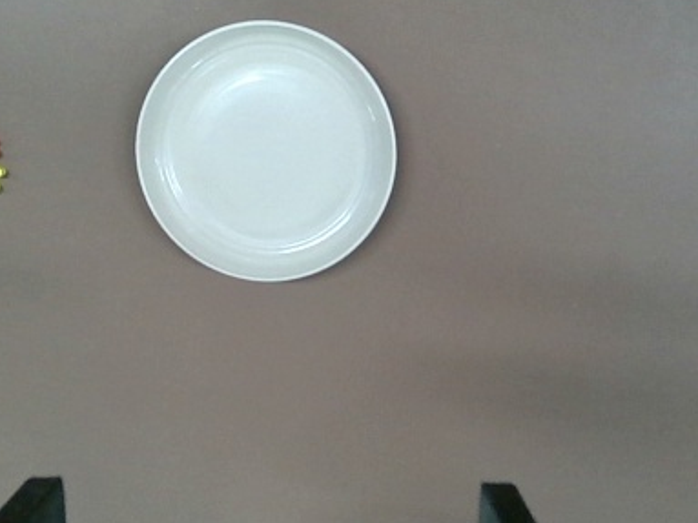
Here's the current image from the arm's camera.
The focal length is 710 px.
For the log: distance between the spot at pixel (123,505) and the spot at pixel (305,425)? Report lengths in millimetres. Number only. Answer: 186
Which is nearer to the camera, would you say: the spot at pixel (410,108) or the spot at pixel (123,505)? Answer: spot at pixel (410,108)
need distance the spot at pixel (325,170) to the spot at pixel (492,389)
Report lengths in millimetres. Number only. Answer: 232
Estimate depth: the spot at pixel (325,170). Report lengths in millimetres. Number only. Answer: 554
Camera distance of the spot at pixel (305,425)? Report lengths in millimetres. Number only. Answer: 613
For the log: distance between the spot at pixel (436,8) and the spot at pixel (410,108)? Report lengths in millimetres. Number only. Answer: 77
